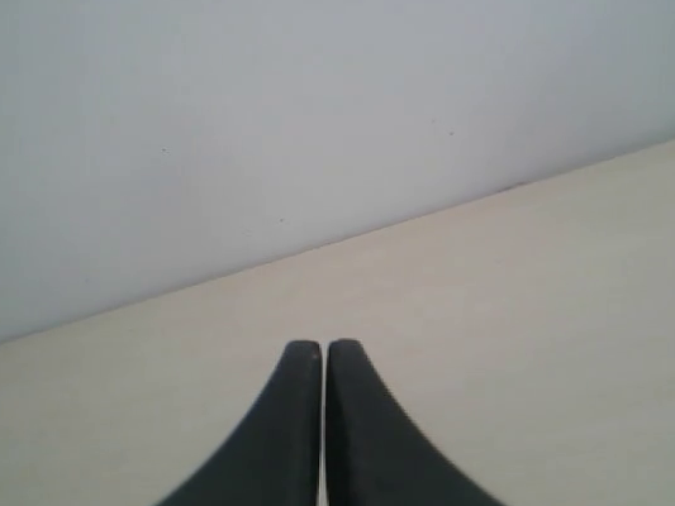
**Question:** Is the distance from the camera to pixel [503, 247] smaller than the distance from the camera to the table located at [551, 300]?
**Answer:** no

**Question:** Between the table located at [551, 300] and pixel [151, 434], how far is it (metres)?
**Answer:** 0.33 m

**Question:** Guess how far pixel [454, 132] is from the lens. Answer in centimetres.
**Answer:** 65 cm

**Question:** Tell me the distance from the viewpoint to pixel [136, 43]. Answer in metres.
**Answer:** 0.58 m

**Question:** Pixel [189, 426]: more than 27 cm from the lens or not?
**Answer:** yes

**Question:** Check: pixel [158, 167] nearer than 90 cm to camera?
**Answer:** yes

